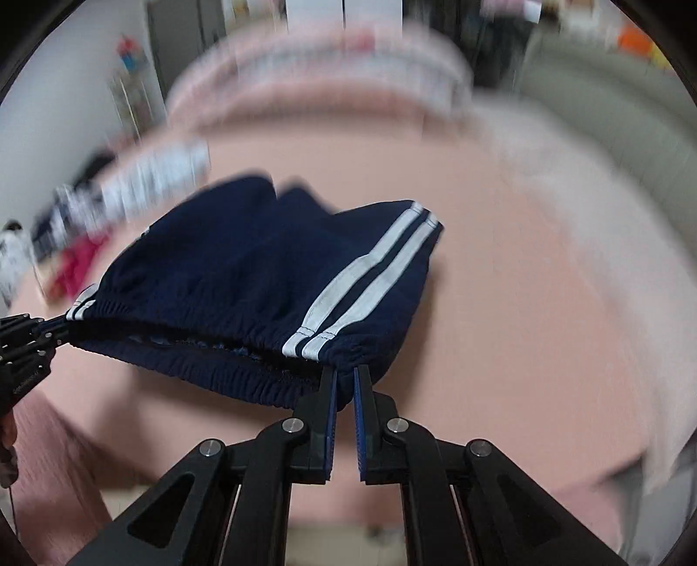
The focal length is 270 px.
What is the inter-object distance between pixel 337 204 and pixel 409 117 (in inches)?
18.38

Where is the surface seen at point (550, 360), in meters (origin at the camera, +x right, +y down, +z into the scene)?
(0.224, 0.063, 0.231)

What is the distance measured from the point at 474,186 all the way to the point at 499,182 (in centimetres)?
8.0

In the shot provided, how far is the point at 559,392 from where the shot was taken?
209mm

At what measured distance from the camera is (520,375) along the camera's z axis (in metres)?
0.227

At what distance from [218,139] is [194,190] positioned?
0.353m

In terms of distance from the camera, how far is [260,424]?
0.214 m

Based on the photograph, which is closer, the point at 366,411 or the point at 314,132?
the point at 366,411

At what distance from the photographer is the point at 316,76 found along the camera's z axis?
54.3 centimetres

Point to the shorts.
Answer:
(244, 270)

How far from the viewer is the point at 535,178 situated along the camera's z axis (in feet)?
1.529

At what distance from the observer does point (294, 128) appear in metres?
0.652

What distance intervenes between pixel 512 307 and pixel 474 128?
70.1cm

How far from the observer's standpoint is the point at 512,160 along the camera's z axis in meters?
0.524

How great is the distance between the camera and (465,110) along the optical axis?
0.566 m

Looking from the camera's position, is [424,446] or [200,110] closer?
[424,446]

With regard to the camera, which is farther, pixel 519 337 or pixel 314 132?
pixel 314 132

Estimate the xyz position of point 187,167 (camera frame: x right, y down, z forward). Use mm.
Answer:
(-359, -304, 473)
